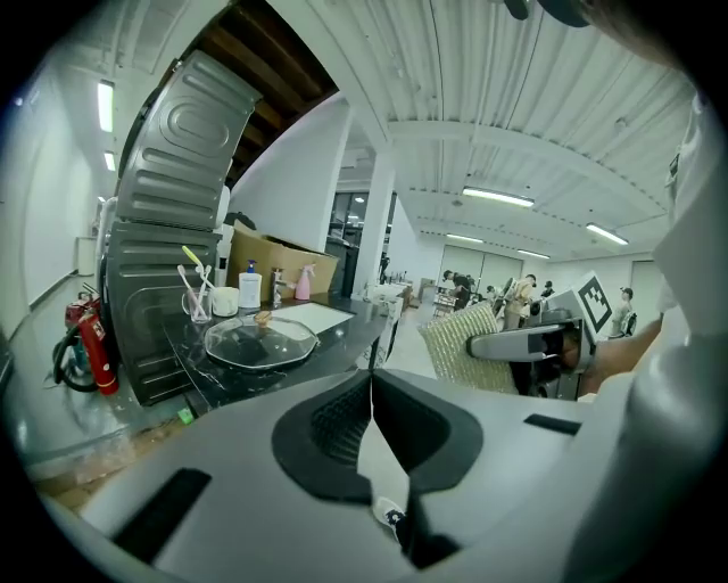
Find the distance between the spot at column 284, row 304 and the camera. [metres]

around 0.82 m

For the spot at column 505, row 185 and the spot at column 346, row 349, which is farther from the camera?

the spot at column 505, row 185

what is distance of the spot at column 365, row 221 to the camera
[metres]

around 2.18 m

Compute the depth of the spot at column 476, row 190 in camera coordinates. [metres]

around 2.12 m

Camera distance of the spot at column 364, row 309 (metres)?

around 1.01 m

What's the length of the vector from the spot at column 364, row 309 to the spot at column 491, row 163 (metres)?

around 2.80 m

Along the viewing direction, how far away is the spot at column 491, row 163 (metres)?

around 1.84 m

